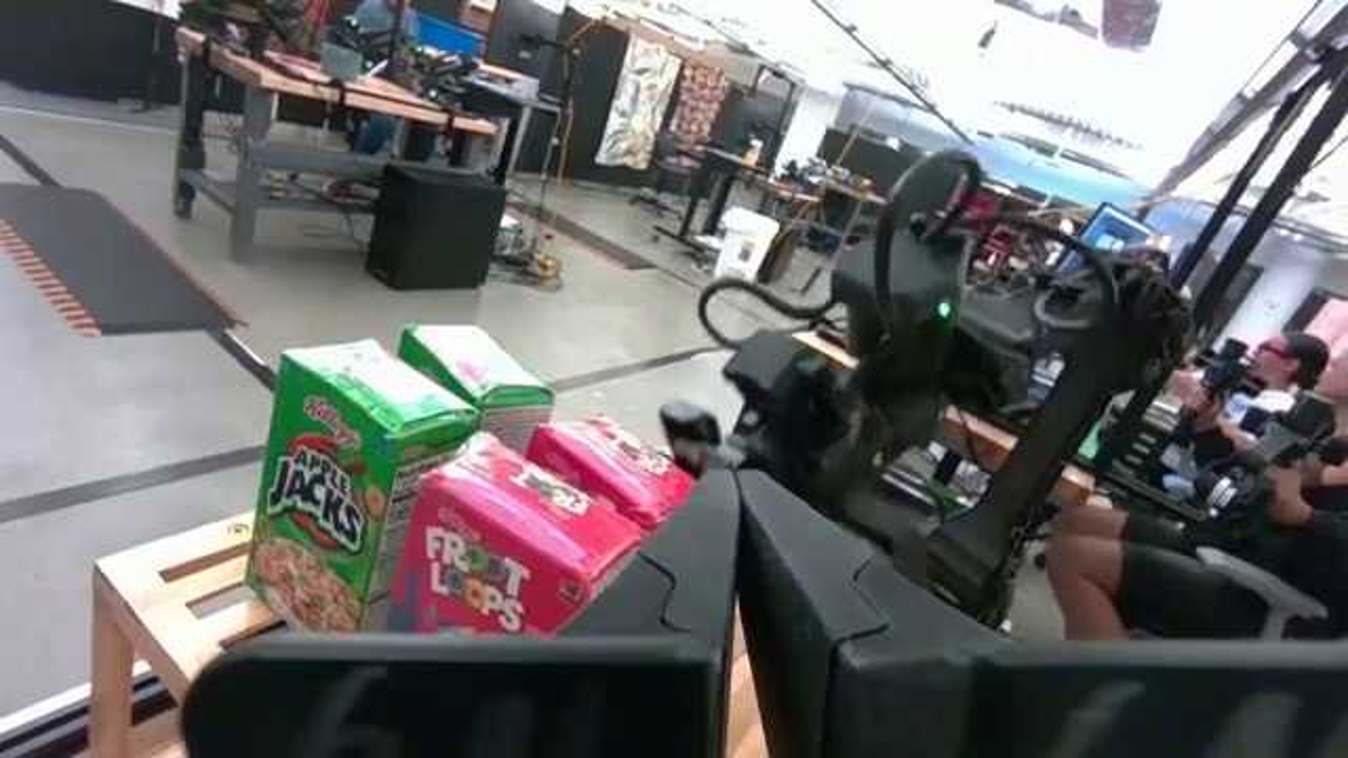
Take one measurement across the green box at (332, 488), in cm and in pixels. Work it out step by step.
True size: about 12.6 cm
Endpoints: (268, 604), (404, 361)
Apparent size = sqrt((404 - 268)^2 + (604 - 361)^2) = 278 px
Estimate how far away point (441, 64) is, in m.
3.49
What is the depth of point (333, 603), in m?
0.28
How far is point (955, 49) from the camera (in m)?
4.57
